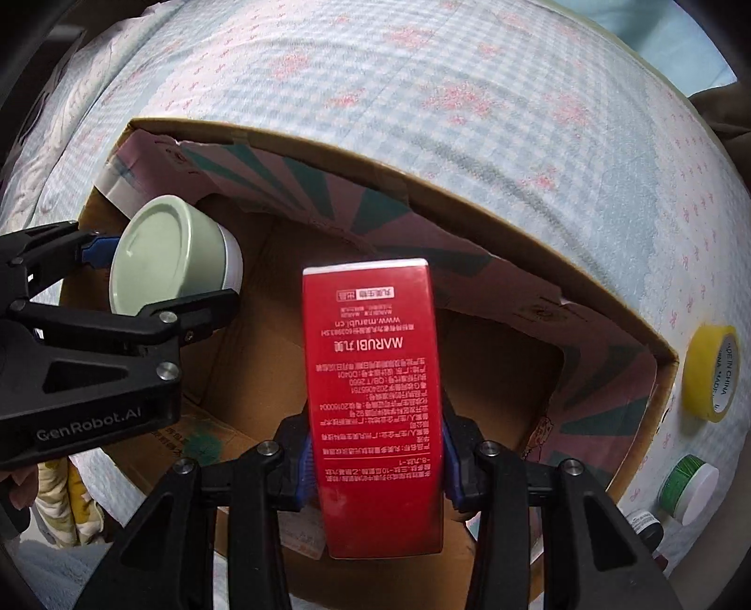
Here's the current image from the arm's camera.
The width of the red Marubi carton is 3.9 cm.
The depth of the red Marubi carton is 8.5 cm.
